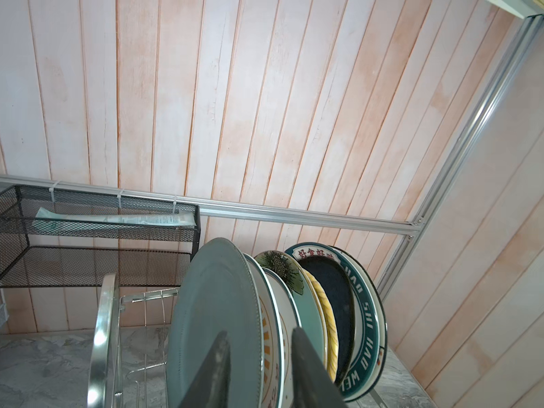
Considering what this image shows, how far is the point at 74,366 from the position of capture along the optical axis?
49.8 cm

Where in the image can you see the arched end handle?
(105, 335)

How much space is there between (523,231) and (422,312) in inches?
14.16

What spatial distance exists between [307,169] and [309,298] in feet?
1.396

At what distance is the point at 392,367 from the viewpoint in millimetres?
742

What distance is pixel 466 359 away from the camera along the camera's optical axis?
675 millimetres

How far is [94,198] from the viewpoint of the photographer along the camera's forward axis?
446mm

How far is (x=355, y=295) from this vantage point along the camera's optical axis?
30.8cm

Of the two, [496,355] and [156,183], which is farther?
[496,355]

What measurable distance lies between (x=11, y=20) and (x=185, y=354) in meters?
0.553

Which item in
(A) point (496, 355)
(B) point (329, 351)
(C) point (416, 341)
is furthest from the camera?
(C) point (416, 341)

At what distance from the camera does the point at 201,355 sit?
10.65 inches

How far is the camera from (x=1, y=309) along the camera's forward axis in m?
0.403

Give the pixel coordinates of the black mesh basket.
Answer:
(92, 258)

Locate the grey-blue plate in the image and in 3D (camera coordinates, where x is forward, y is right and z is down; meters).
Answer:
[212,318], at (0.266, -0.071, 0.128)

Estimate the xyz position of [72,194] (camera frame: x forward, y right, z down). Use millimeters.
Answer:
(431, -394, -17)

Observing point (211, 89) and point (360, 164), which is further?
point (360, 164)

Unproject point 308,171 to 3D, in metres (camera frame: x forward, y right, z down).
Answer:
(0.639, 0.100, -0.082)

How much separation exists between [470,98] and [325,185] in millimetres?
460

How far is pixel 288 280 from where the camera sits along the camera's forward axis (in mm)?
304

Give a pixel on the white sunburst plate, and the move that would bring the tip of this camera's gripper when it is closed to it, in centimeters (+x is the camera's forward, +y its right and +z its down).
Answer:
(272, 353), offset (11.6, 0.6, 7.7)
